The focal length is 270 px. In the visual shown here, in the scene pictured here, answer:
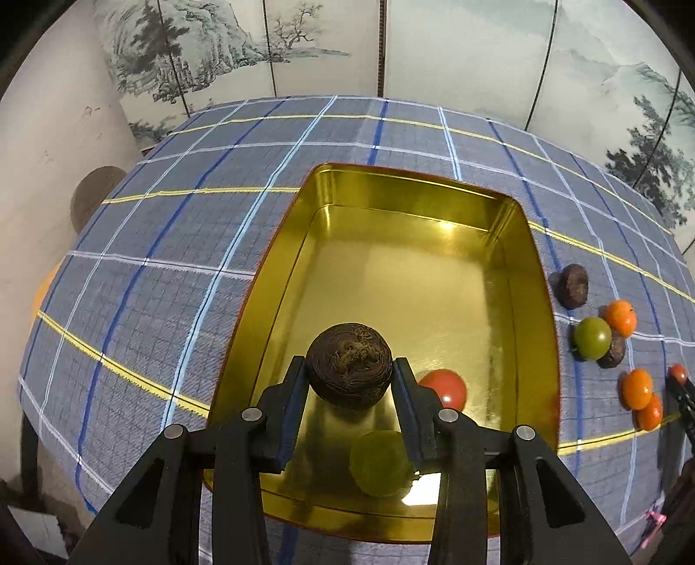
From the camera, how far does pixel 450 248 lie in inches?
8.38

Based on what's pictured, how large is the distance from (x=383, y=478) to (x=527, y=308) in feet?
0.471

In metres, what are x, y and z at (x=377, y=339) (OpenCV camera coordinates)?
(0.013, 0.020, 0.114)

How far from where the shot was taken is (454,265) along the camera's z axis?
0.204 meters

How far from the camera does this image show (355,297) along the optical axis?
0.190m

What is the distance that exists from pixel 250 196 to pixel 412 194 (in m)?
0.167

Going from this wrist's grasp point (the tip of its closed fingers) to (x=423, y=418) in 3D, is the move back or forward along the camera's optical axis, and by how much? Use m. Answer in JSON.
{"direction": "back", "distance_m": 0.056}

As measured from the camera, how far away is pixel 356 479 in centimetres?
10.9

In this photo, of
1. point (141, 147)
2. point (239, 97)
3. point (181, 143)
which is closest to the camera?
point (181, 143)

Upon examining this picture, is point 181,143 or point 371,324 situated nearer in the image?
point 371,324

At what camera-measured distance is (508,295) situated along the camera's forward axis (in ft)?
0.611

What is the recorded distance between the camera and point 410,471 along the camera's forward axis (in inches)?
4.21

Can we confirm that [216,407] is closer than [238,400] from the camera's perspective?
Yes

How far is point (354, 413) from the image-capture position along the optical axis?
150mm

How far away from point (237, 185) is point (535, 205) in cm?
35.8

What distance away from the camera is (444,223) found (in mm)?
227

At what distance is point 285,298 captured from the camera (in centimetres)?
19.0

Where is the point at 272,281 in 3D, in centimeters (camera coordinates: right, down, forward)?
(-4.8, -0.8, 16.5)

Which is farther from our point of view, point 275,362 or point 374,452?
point 275,362

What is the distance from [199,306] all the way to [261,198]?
0.130m

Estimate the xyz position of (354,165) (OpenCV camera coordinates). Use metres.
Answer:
(0.005, -0.103, 0.197)

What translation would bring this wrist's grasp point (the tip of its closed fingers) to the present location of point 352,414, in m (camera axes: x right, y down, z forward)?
(0.003, 0.038, 0.019)

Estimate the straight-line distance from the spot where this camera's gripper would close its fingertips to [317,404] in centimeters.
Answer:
4.3

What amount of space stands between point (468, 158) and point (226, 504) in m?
0.395

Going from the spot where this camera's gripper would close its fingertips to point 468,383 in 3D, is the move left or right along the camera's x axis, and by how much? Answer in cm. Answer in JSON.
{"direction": "right", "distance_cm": 7.9}

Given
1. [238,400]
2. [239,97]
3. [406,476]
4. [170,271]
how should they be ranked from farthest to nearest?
[239,97], [170,271], [238,400], [406,476]

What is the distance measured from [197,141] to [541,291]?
1.703ft
